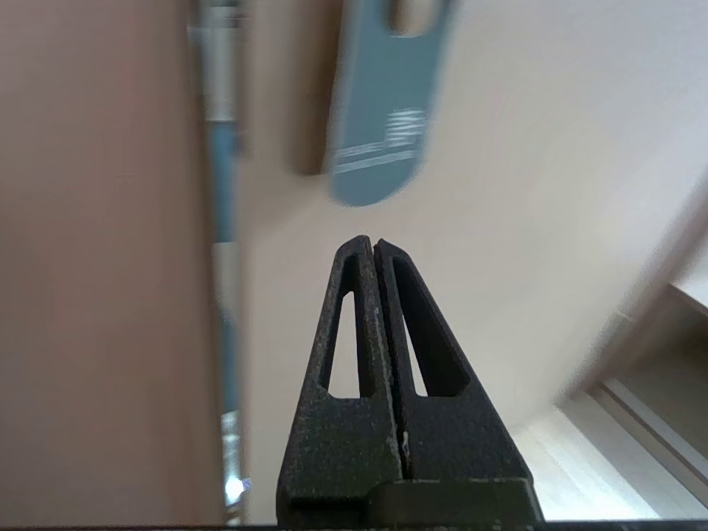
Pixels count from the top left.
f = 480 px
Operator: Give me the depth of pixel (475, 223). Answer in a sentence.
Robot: The estimated depth of pixel (475, 223) from the camera is 0.600 m.
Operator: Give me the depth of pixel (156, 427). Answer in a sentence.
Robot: The estimated depth of pixel (156, 427) from the camera is 0.724 m.
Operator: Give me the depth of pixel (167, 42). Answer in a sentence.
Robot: The estimated depth of pixel (167, 42) from the camera is 0.394 m.
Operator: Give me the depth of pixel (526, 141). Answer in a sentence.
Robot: The estimated depth of pixel (526, 141) from the camera is 0.556 m.
